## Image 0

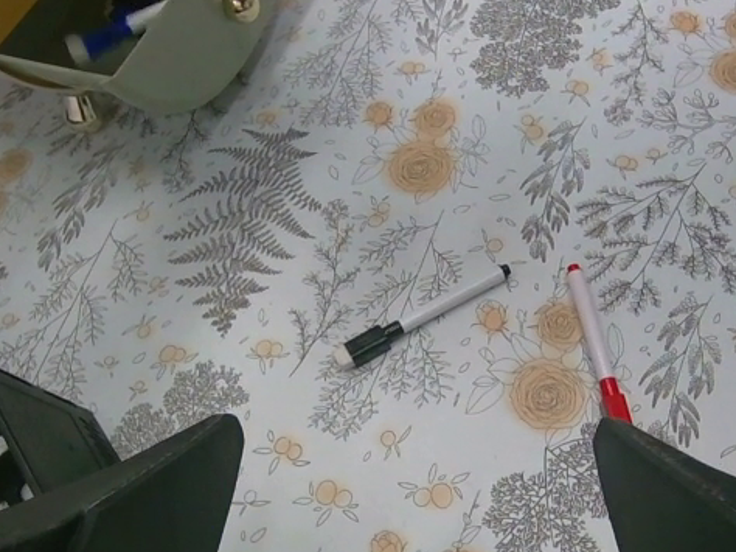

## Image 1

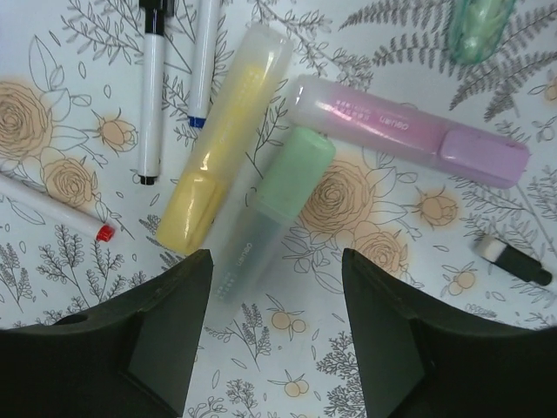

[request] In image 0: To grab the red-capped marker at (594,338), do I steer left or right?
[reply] Right
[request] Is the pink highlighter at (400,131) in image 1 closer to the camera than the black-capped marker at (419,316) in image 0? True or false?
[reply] True
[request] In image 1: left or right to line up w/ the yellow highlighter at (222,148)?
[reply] Left
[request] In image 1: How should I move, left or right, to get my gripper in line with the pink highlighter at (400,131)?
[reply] Right
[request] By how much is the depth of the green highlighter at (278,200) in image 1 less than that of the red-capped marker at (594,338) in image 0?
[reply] 163 millimetres
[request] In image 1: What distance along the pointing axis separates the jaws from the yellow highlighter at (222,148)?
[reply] 47 millimetres
